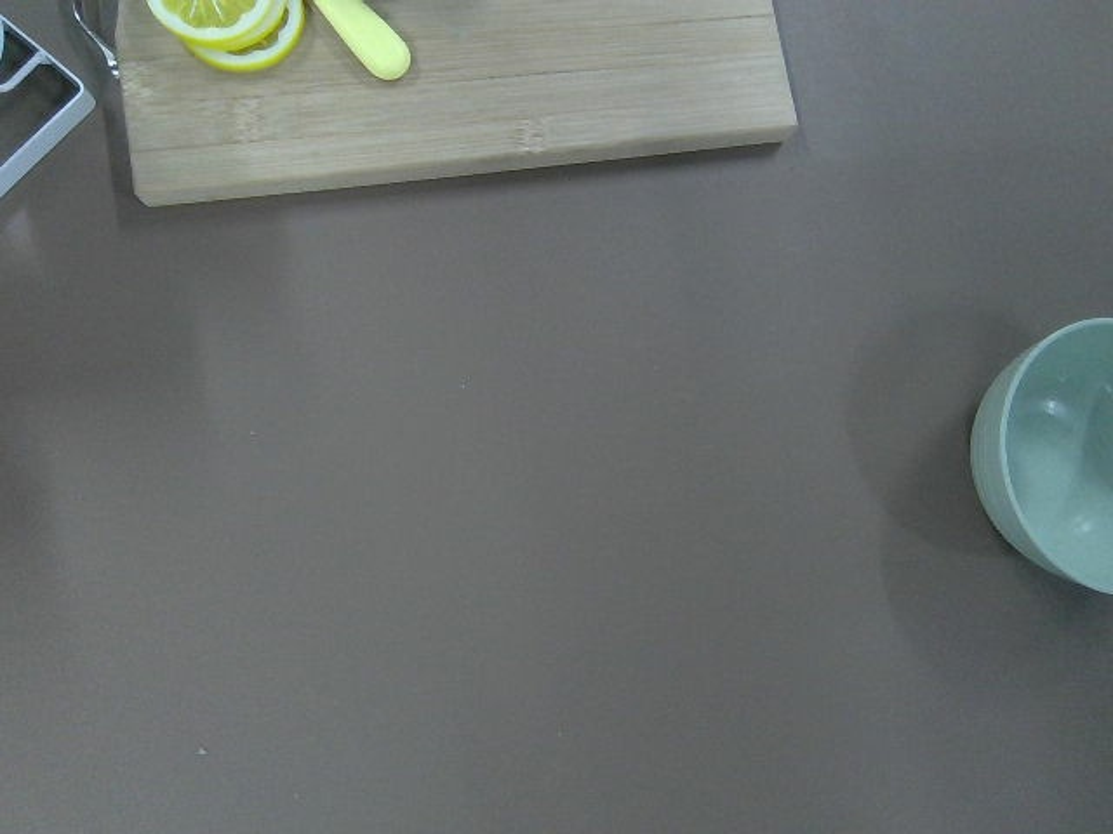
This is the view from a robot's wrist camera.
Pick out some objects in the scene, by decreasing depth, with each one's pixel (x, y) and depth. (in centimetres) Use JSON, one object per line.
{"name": "light green bowl", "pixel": [1042, 436], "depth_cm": 43.9}
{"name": "wooden cutting board", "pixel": [491, 86], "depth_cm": 39.6}
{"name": "yellow-green knife handle", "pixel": [381, 51], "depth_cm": 37.8}
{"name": "lemon slice", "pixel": [275, 47], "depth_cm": 37.3}

